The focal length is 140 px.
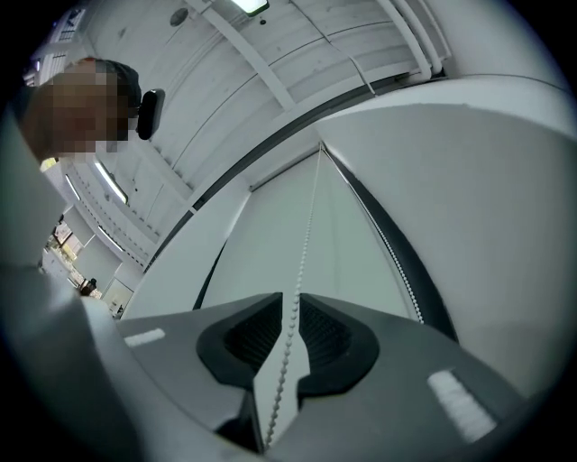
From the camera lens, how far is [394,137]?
10.7 centimetres

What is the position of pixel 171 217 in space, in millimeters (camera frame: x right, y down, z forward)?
(-2017, -220, 1811)

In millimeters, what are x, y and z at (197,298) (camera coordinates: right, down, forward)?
(-425, 303, 497)

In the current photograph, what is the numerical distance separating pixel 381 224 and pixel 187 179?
80.54 inches

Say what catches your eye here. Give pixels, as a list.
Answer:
- ribbed white ceiling (270,80)

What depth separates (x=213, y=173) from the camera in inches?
47.47

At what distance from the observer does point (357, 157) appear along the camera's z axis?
294 millimetres

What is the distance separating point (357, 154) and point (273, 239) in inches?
14.75

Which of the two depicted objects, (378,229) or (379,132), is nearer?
(379,132)

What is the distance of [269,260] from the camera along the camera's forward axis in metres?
0.431

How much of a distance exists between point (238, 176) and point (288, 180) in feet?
1.773

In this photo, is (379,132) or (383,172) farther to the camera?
(383,172)

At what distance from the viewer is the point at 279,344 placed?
227 mm

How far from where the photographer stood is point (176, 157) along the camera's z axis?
1230 mm

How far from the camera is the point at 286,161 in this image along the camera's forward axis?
1.031 metres

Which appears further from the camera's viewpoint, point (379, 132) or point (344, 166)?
point (344, 166)

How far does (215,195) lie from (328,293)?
0.881 m

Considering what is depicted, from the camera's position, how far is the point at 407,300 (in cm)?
16.9
